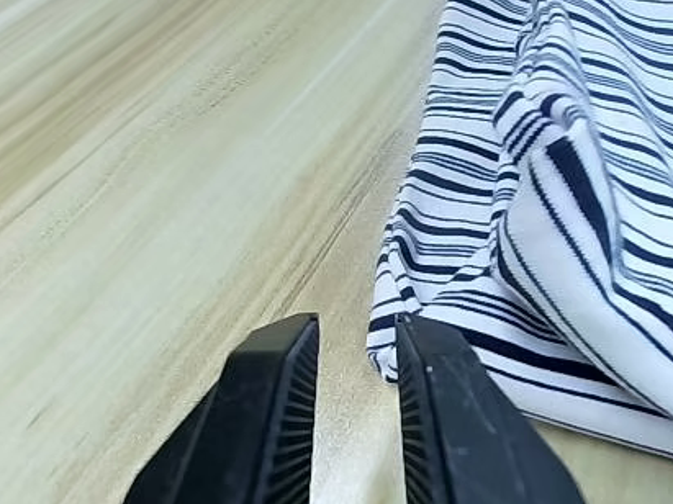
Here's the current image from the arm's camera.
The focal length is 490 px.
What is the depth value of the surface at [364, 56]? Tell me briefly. 240 mm, roughly.
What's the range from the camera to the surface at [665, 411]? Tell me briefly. 113 mm, roughly.
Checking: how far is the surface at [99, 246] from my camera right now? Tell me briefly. 186 mm or so.
